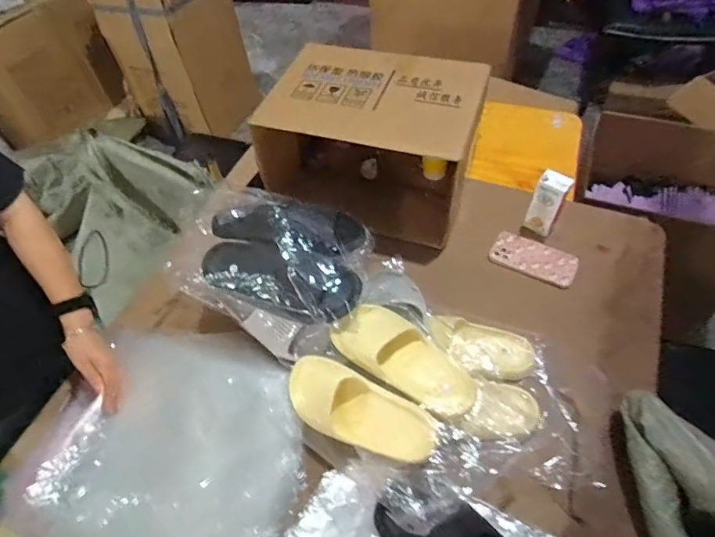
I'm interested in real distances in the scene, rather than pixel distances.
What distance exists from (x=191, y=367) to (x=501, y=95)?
149.1cm

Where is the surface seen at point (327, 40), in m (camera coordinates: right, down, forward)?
(-0.163, -1.238, 2.466)

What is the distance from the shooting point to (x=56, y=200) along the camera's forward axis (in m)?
1.659

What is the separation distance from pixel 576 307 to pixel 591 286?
51 millimetres

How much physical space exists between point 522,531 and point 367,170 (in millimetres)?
725

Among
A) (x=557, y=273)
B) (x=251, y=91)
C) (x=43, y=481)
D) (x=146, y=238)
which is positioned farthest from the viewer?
(x=251, y=91)

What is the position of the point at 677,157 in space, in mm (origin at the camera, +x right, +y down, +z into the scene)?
(907, -314, 1290)

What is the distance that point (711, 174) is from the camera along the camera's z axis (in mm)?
1243

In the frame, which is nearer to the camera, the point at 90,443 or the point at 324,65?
the point at 90,443

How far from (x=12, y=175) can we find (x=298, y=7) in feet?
6.785

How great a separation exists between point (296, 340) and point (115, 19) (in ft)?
5.170

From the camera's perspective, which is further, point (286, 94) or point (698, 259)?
point (698, 259)

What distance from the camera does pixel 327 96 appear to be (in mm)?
838

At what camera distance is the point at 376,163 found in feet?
3.276

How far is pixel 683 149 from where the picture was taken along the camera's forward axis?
1.234 meters

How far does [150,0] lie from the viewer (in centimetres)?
156.3

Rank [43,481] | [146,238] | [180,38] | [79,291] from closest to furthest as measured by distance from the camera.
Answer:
[43,481] < [79,291] < [146,238] < [180,38]

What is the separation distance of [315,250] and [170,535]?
0.444 meters

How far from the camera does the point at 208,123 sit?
186.8cm

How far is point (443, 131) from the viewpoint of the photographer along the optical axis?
84.2 centimetres

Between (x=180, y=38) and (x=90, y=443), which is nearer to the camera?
(x=90, y=443)

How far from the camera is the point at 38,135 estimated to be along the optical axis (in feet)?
6.313

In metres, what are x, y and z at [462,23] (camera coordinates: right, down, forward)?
(0.410, -0.953, 1.772)
